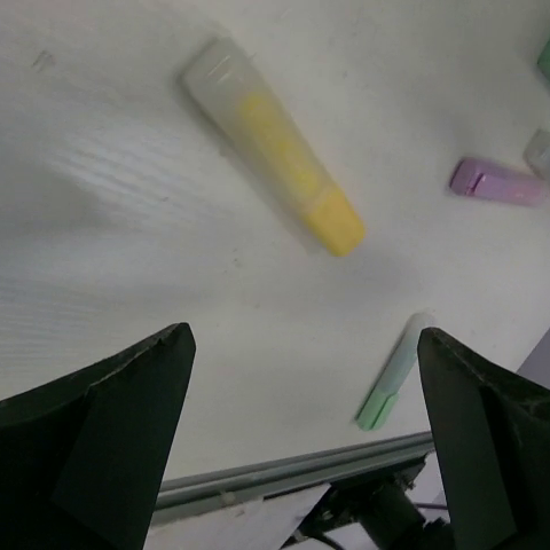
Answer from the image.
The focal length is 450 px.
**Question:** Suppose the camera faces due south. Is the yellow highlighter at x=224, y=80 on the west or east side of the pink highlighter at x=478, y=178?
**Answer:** east

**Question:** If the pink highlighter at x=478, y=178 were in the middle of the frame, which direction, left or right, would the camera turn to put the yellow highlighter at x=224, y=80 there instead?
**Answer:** left

